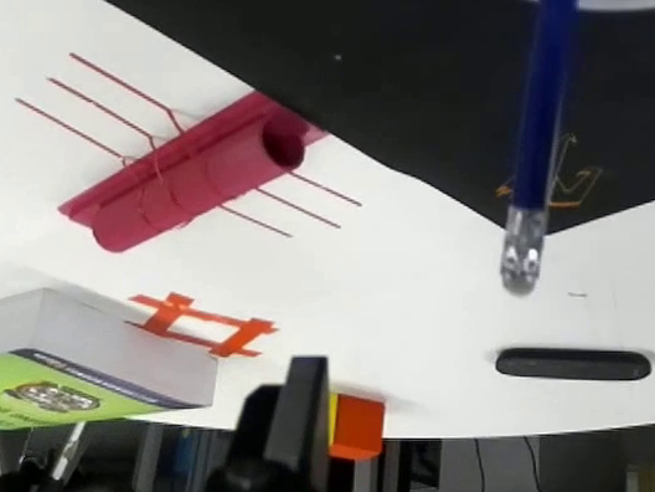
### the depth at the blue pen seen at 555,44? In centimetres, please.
17.1 centimetres

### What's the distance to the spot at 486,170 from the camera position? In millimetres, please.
437 millimetres

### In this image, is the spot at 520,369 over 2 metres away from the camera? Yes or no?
No

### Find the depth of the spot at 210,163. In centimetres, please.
42.5 centimetres

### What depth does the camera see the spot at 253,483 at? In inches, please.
4.3 inches

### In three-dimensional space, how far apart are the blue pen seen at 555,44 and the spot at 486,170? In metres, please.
0.268 metres

